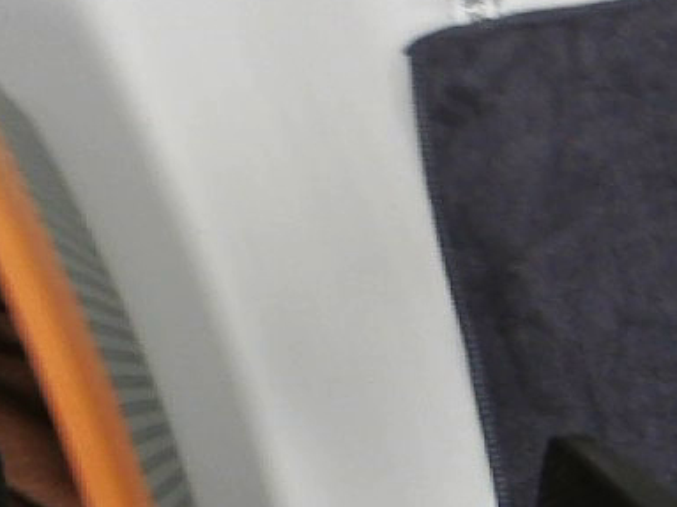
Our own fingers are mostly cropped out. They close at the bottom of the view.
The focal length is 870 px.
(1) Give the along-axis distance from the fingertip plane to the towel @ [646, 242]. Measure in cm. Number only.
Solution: 29.0
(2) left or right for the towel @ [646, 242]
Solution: right
